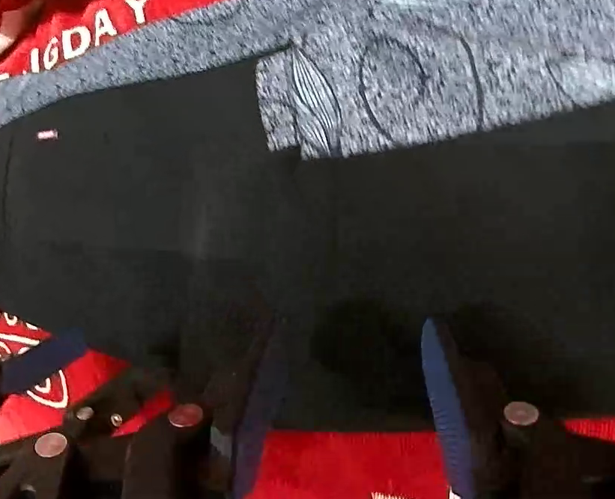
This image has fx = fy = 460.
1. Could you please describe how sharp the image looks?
The image is somewhat soft and blurry, with little detail in the dark areas.
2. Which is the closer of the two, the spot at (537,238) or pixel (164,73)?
spot at (537,238)
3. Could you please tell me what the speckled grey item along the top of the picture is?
A patterned grey fabric
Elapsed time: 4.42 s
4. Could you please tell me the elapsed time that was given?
4.42 s
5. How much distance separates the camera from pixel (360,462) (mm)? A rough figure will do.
202
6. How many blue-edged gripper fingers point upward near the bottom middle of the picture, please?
Two
